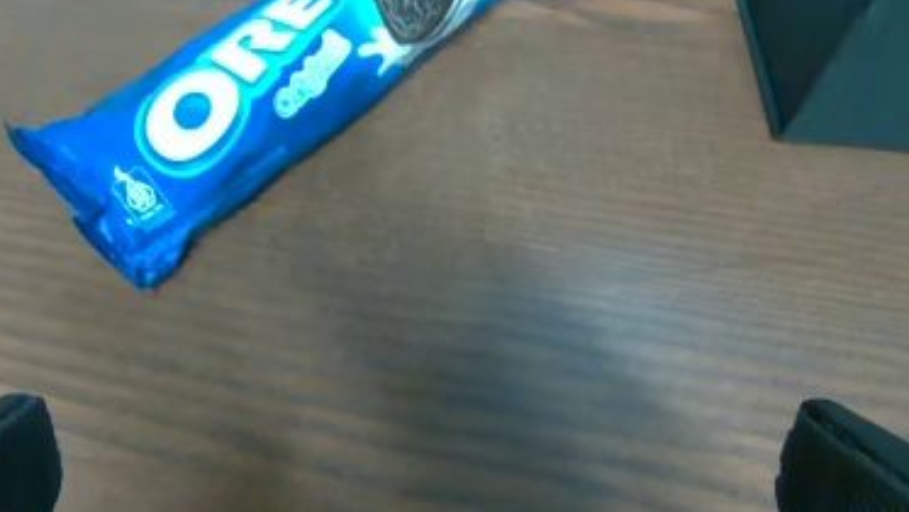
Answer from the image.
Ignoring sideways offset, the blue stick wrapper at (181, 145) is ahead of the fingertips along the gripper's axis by 12 centimetres.
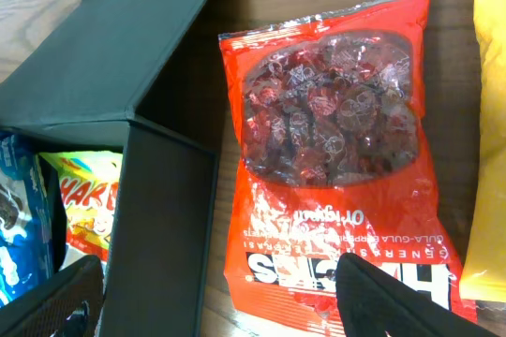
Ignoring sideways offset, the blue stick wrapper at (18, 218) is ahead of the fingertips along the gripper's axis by 12 centimetres.
